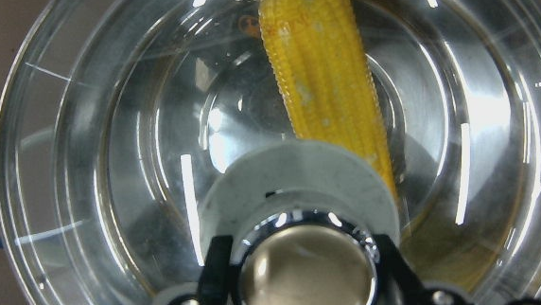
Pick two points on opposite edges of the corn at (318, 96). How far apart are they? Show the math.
Actual span ≈ 5.0 cm
Edge pixels: (285, 106), (373, 81)
Span in pixels = sqrt((373 - 285)^2 + (106 - 81)^2) = 91 px
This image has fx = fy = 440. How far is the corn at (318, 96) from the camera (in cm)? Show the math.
Depth = focal length * actual span / span in pixels = 440 * 5.0 / 91 = 24.2 cm
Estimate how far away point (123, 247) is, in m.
0.23
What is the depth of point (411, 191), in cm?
26.6
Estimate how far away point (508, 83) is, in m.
0.21
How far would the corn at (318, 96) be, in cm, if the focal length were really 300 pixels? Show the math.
Depth = focal length * actual span / span in pixels = 300 * 5.0 / 91 = 16.5 cm
